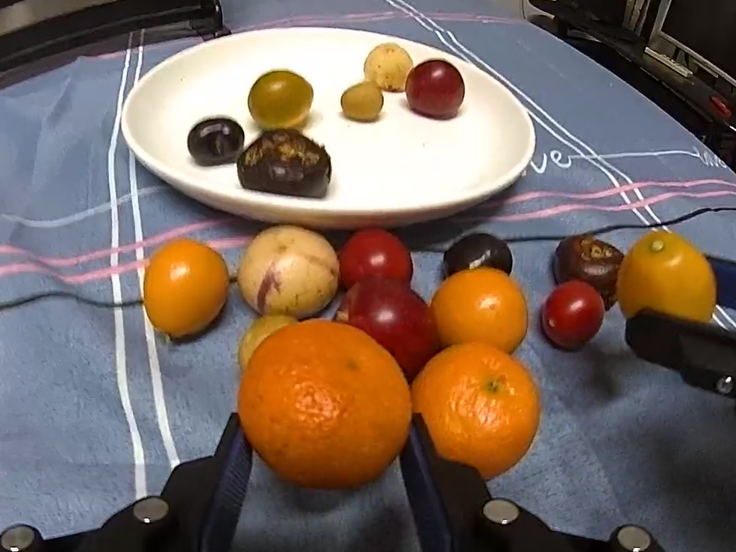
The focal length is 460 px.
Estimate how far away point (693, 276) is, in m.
0.107
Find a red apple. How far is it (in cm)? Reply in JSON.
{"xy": [380, 306], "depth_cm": 15.5}
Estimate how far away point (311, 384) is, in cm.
10.1
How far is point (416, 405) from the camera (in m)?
0.141
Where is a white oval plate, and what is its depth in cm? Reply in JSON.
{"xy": [404, 168], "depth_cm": 25.4}
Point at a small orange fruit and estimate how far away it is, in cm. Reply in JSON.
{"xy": [184, 289], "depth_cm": 16.8}
